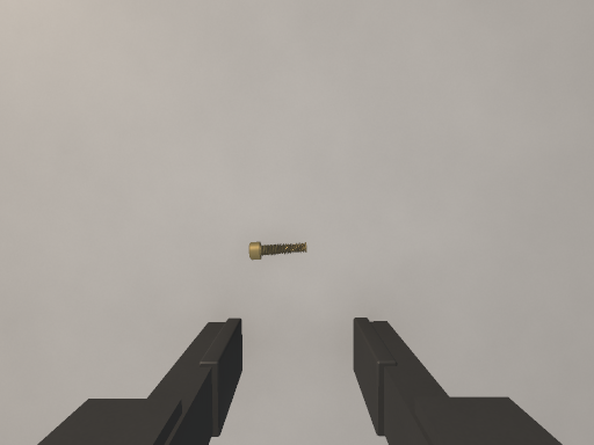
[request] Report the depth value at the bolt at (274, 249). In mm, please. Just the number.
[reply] 119
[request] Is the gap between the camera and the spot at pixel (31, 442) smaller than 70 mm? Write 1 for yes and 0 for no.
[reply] 0
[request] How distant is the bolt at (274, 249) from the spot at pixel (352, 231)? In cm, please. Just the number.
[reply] 3.6
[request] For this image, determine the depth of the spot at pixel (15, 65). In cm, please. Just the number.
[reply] 12.2
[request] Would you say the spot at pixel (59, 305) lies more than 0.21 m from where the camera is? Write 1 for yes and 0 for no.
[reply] 0
